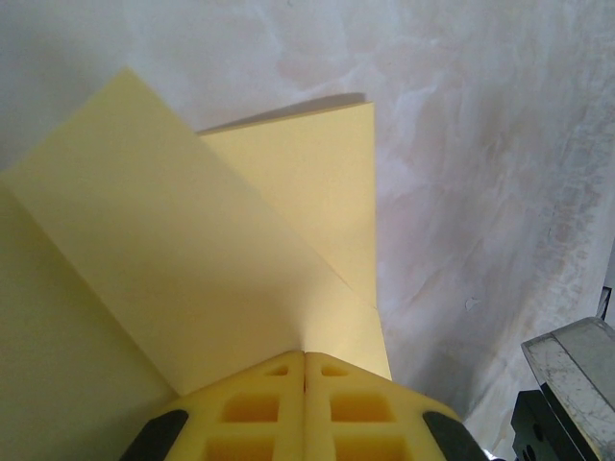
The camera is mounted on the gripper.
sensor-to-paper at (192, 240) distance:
6.7 cm
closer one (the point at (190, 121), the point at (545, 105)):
the point at (190, 121)
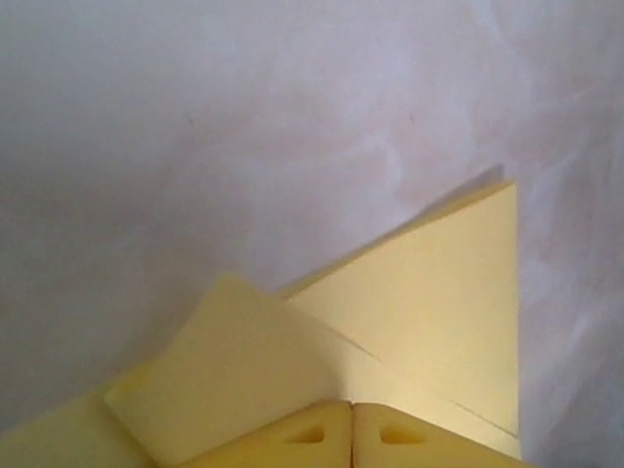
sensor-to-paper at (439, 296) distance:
10.8 cm
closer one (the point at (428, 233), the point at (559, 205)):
the point at (428, 233)
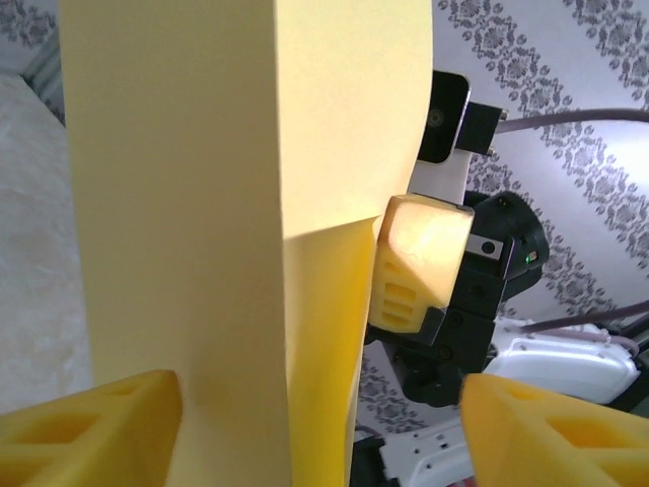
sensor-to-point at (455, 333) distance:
19.5 cm
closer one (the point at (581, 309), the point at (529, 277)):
the point at (529, 277)
